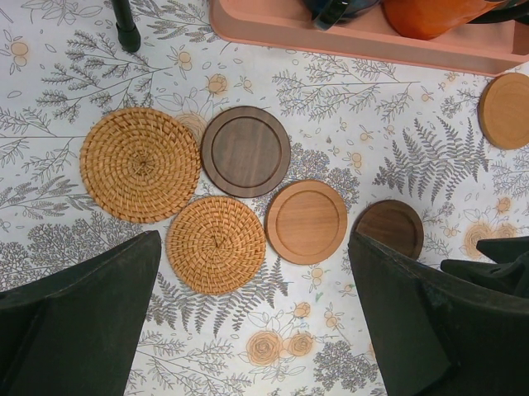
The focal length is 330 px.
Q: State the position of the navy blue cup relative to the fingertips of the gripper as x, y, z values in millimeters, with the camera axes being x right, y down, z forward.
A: (56, -161, 95)
